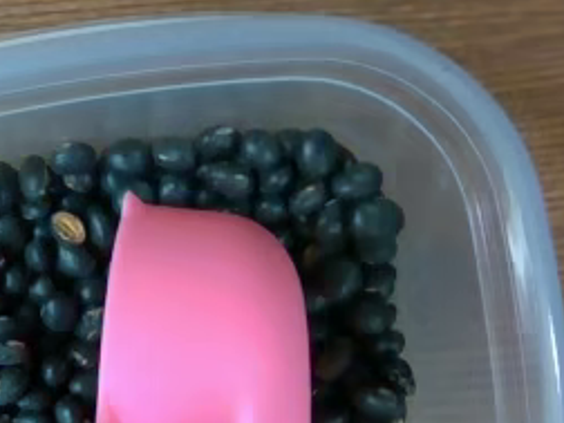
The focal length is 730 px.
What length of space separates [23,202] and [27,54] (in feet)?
0.139

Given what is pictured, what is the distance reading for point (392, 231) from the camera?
0.542 ft

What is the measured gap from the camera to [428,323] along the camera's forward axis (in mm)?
208

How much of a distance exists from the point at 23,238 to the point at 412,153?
0.350 feet

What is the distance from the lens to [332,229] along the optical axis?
165 millimetres

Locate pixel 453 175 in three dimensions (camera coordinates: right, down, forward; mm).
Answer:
(44, -9, 210)

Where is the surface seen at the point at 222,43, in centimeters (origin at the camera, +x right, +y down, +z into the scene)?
(-1.1, -2.9, 12.9)

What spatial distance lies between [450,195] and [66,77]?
0.119 meters

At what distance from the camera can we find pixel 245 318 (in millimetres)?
128

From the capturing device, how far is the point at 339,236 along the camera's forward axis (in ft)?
0.543

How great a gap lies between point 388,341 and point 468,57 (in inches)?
3.30

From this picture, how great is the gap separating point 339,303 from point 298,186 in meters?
0.028

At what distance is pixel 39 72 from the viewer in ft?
0.402

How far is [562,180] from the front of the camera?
0.214m

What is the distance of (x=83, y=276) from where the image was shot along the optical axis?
153 millimetres

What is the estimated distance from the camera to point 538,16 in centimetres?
21.4

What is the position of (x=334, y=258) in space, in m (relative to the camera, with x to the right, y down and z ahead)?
(0.011, 0.010, 0.168)
